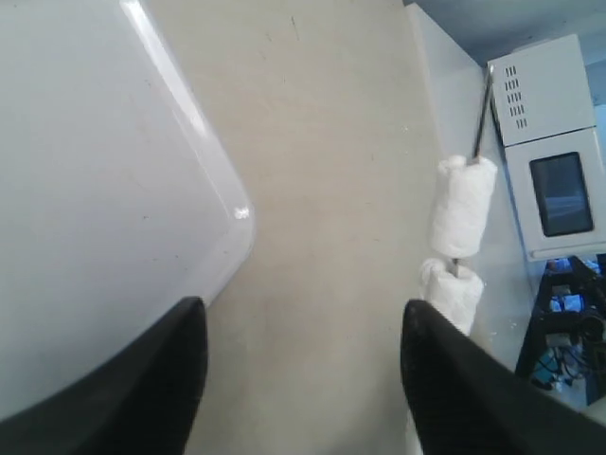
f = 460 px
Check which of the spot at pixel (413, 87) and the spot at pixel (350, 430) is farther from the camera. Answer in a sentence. My answer is the spot at pixel (413, 87).
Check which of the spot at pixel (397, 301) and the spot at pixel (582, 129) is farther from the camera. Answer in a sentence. My answer is the spot at pixel (582, 129).
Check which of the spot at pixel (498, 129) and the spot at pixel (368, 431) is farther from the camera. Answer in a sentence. My answer is the spot at pixel (498, 129).
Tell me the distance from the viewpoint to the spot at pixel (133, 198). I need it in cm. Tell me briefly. Roughly 24 centimetres.
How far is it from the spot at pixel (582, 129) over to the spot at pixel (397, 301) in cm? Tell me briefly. Straight line: 102 centimetres.
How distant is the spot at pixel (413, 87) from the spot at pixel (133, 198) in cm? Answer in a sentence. My estimate is 61 centimetres.
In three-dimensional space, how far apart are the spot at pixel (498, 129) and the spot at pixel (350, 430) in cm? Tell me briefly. Straight line: 119 centimetres.
